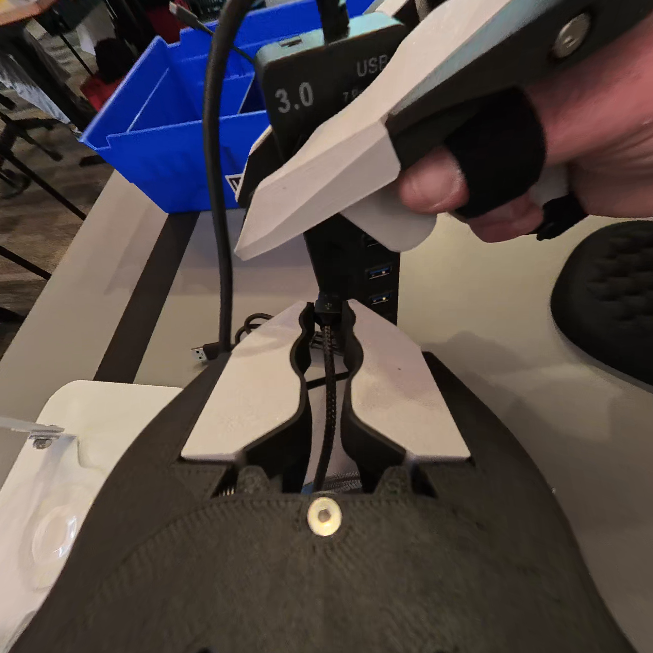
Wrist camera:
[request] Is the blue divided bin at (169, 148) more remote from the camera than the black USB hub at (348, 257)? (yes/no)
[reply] Yes
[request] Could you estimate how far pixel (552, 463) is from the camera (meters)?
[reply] 0.174
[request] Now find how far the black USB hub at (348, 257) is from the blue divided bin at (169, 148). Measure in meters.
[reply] 0.251
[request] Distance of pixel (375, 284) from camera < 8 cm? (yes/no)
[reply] No
